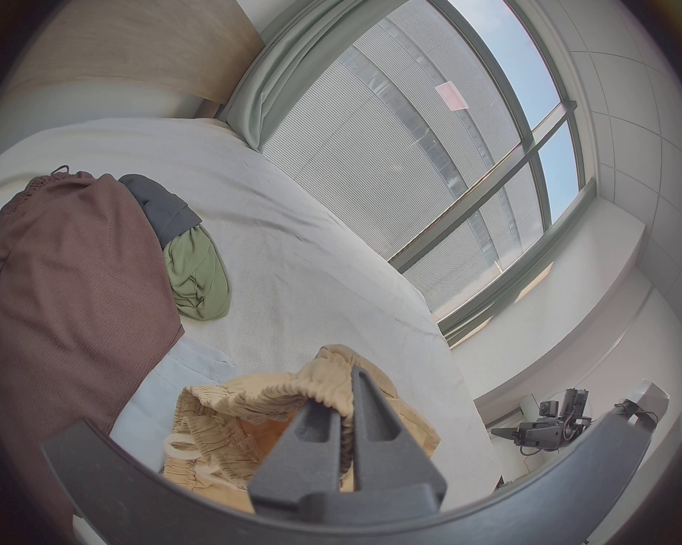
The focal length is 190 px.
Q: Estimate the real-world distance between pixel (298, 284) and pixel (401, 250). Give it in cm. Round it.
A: 129
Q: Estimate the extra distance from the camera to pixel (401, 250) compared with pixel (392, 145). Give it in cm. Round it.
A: 48
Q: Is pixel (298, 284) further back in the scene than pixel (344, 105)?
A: no
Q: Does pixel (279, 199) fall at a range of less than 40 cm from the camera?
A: no
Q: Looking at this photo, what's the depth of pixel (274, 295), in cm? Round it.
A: 35
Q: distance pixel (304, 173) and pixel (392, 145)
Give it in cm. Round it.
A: 60
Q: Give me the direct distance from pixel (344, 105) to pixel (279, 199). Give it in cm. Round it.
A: 79
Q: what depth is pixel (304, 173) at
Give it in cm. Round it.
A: 111
